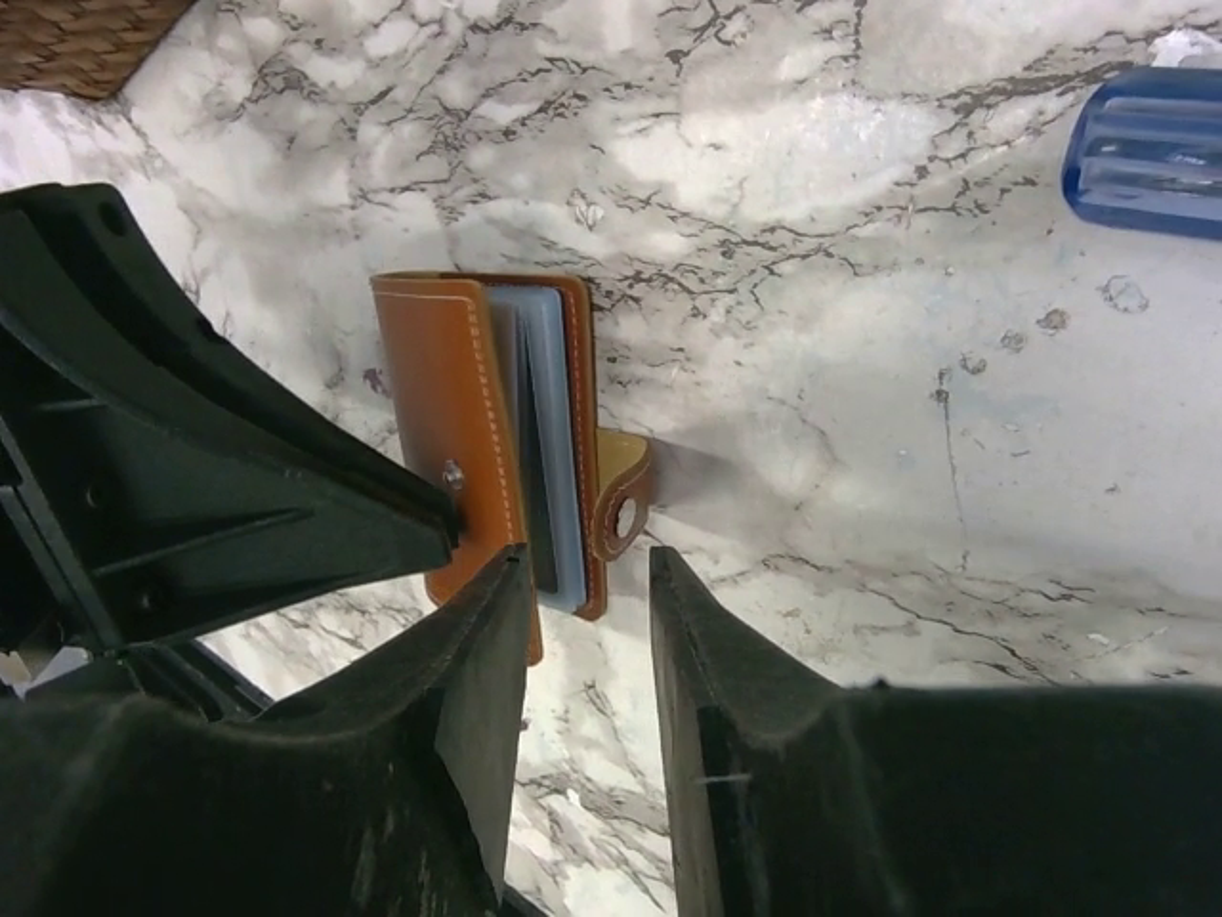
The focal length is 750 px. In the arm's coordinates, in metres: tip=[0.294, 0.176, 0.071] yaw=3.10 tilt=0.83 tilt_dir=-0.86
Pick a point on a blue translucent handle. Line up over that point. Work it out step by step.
Blue translucent handle: pixel (1142, 161)
Where the gripper would land: (728, 485)
Error right in the image ≈ 0.079 m
Error up in the image ≈ 0.071 m
Image right, in the arm's axes = (cos(yaw), sin(yaw)) = (cos(3.10), sin(3.10)) = (-0.999, 0.042)
Image up, in the arm's axes = (-sin(yaw), cos(yaw)) = (-0.042, -0.999)
Move = error right * image right + error up * image up = 0.079 * (-0.999, 0.042) + 0.071 * (-0.042, -0.999) = (-0.082, -0.068) m
Target = tip + move = (0.294, 0.176) + (-0.082, -0.068) = (0.212, 0.108) m
Length of the move = sqrt((-0.082)^2 + (-0.068)^2) = 0.107 m
Lined up to begin with (within 0.02 m)? 0.107 >= 0.02, so no
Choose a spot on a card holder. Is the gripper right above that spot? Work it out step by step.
Card holder: pixel (447, 339)
Where the gripper would land: (728, 485)
Error right in the image ≈ -0.064 m
Error up in the image ≈ 0.037 m
Image right, in the arm's axes = (cos(yaw), sin(yaw)) = (cos(3.10), sin(3.10)) = (-0.999, 0.042)
Image up, in the arm's axes = (-sin(yaw), cos(yaw)) = (-0.042, -0.999)
Move = error right * image right + error up * image up = -0.064 * (-0.999, 0.042) + 0.037 * (-0.042, -0.999) = (0.062, -0.040) m
Target = tip + move = (0.294, 0.176) + (0.062, -0.040) = (0.356, 0.136) m
Length of the move = sqrt(0.062^2 + (-0.040)^2) = 0.074 m
Lined up (within 0.02 m)? 0.074 >= 0.02, so no
